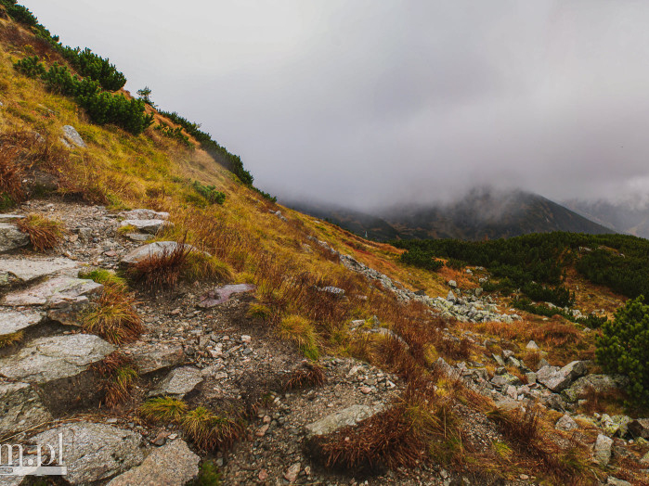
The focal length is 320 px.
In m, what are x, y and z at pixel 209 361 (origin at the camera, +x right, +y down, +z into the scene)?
(-1.50, 1.58, 4.41)

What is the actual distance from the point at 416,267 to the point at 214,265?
19.6 metres

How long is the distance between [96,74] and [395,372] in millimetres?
20856

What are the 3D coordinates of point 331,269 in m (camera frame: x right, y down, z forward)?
(0.37, 1.04, 12.51)

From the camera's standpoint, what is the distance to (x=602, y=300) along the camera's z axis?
626 inches

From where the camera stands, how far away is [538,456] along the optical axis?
3.77 m

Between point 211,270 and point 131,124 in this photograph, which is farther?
point 131,124

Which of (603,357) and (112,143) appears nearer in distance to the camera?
(603,357)

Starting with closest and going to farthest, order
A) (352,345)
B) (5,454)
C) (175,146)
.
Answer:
1. (5,454)
2. (352,345)
3. (175,146)

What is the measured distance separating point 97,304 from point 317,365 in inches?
119

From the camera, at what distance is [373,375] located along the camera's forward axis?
15.5 ft

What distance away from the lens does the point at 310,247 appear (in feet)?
52.2

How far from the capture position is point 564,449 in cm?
396

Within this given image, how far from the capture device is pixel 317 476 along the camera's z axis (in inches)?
126

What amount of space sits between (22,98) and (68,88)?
136 inches

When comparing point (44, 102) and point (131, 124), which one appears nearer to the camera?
point (44, 102)

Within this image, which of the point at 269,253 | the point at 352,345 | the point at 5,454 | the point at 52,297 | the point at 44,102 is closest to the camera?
the point at 5,454

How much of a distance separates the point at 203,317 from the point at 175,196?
749cm

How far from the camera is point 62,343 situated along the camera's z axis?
12.5ft

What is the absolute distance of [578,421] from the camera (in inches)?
205

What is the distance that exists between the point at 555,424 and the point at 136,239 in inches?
336

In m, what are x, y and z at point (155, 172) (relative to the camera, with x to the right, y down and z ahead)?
(-6.42, -2.73, 12.94)

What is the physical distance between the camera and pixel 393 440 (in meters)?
3.42
